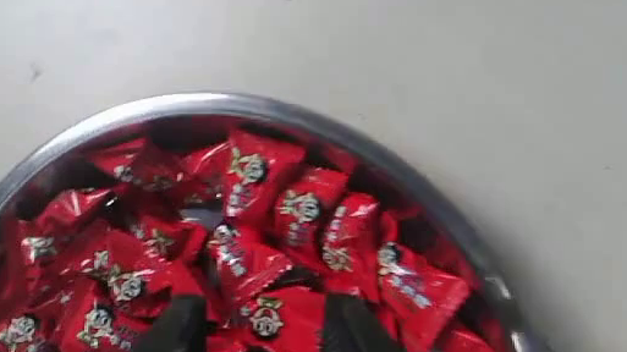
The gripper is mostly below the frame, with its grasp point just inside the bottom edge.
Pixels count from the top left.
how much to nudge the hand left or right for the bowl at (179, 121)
Left by 3.2 centimetres.
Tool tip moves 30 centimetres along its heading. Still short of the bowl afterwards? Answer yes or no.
No.
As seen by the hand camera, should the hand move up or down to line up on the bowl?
Up.
